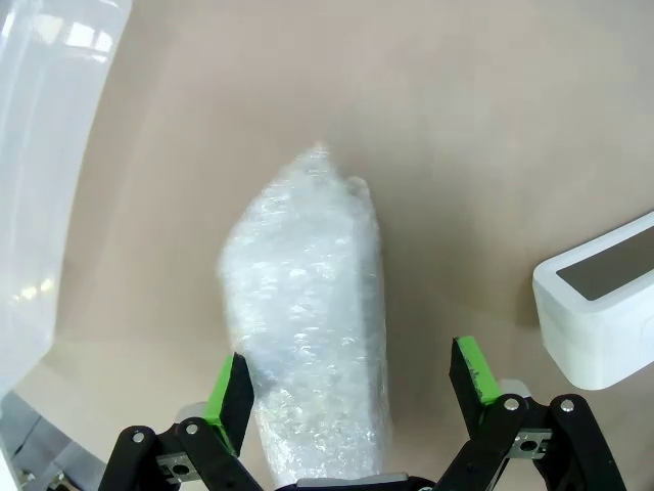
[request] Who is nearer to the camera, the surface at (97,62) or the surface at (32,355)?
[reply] surface at (97,62)
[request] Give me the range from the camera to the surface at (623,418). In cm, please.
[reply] 21.1
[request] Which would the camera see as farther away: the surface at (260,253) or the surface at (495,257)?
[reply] surface at (495,257)
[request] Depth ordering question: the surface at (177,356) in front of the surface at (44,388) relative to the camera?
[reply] yep
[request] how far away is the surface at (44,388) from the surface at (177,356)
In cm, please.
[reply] 19.8
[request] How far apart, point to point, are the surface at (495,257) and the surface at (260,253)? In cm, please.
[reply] 13.4
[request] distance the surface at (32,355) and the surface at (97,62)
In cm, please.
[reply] 25.1
